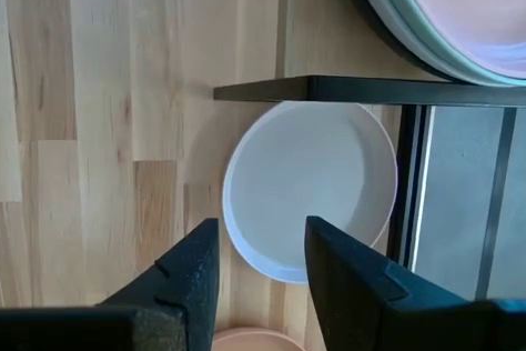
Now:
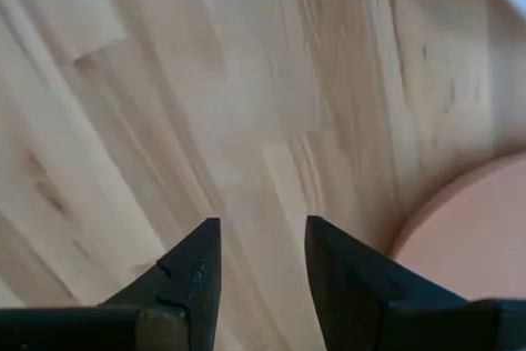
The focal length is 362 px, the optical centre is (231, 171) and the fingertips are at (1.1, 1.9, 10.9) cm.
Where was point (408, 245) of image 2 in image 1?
out of view
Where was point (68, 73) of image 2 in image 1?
out of view
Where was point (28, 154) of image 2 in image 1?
out of view
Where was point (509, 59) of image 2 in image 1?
[239, 272]
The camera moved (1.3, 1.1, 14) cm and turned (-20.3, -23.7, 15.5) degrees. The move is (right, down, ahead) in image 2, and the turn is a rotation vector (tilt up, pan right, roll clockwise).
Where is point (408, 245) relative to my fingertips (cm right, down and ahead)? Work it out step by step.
In image 1: out of view, so can't triangulate
Depth ≈ 24.5 cm
Right of the camera = (x - centre x) · depth / focal length = (408 - 231) · 24.5 / 362 = 12.0 cm
Down from the camera = (y - centre y) · depth / focal length = (245 - 171) · 24.5 / 362 = 5.0 cm
Offset = (right, down, depth) - fingertips = (12.0, 5.0, 24.5) - (1.1, 1.9, 10.9) = (10.9, 3.1, 13.6) cm
Between the fingers? no
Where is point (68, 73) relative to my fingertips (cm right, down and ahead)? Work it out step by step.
In image 1: out of view, so can't triangulate
Depth ≈ 20.0 cm
Right of the camera = (x - centre x) · depth / focal length = (68 - 231) · 20.0 / 362 = -9.0 cm
Down from the camera = (y - centre y) · depth / focal length = (73 - 171) · 20.0 / 362 = -5.4 cm
Offset = (right, down, depth) - fingertips = (-9.0, -5.4, 20.0) - (1.1, 1.9, 10.9) = (-10.1, -7.3, 9.1) cm
Between the fingers? no
